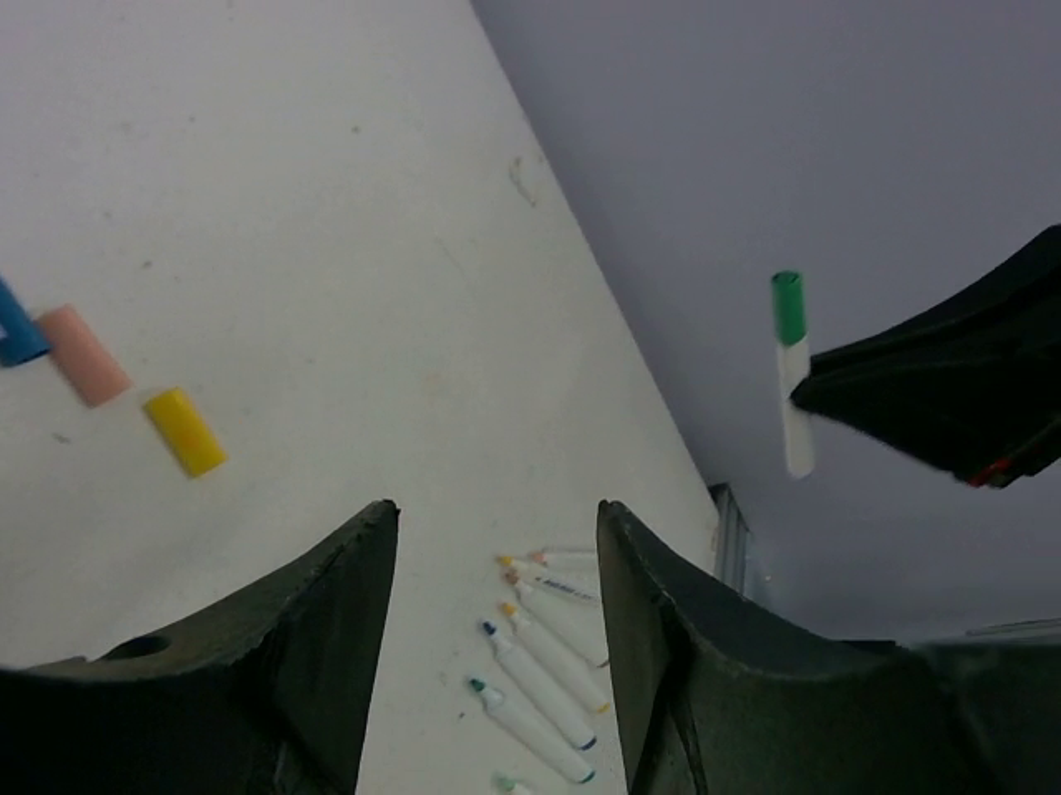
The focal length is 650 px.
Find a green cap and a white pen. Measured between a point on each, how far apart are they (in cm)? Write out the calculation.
Green cap: pixel (789, 323), depth ~ 25.7 cm
White pen: pixel (547, 650), depth ~ 37.4 cm
Offset in the image plane ~ 19.9 cm
Depth offset = 37.4 - 25.7 = 11.7 cm
Total distance = sqrt(offset in the image plane**2 + depth offset**2) = sqrt(19.9**2 + 11.7**2) = 23.1 cm
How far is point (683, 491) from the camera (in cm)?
67.6
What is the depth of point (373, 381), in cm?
31.8
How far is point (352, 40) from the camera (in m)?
0.396
